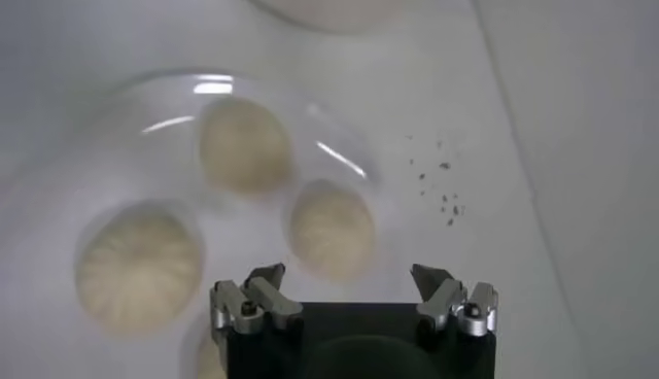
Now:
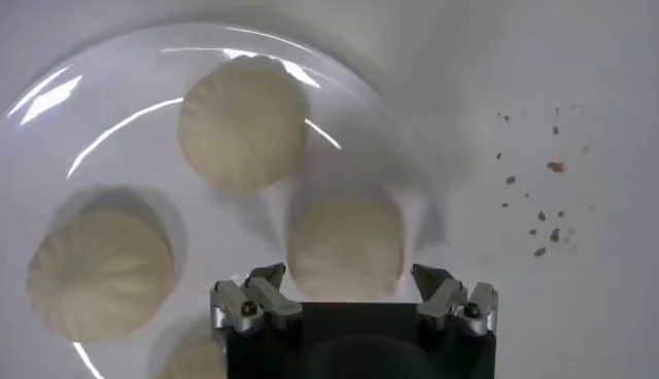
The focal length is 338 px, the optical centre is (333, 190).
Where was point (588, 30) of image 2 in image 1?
[444, 85]
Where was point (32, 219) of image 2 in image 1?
[67, 233]
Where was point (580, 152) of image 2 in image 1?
[457, 157]
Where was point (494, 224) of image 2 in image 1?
[418, 206]
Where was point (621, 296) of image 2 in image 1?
[500, 246]
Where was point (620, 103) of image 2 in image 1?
[471, 126]
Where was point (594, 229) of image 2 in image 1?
[476, 204]
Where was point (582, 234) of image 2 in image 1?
[470, 208]
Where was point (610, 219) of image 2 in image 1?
[482, 197]
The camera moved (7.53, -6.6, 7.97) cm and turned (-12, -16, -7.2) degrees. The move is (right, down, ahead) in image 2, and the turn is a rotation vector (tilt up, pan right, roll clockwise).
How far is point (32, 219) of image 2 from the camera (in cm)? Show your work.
Same point in image 1: (67, 233)
Lens distortion: small
Corrected for the turn = (67, 233) rotated by (12, 16, 7.2) degrees = (196, 137)
Shift in x = 196 - 32 = 164 px
Pixels from centre = 196 - 333 = -137 px
Depth = (focal length · move right - pixels from centre · move ahead) / shift = (338 · 7.53 - (-137) · 7.97) / 164 = (2545.14 - (-1091.89)) / 164 = 3637.03 / 164 = 22.2 cm
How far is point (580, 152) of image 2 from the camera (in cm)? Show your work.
Same point in image 1: (457, 157)
Lens distortion: small
Corrected for the turn = (457, 157) rotated by (12, 16, 7.2) degrees = (598, 97)
Shift in y = 97 - 152 = -55 px
Pixels from centre = 97 - 190 = -93 px
Depth = (focal length · move down - pixels from centre · move ahead) / shift = (338 · (-6.6) - (-93) · 7.97) / (-55) = (-2230.8 - (-741.21)) / (-55) = -1489.59 / (-55) = 27.1 cm
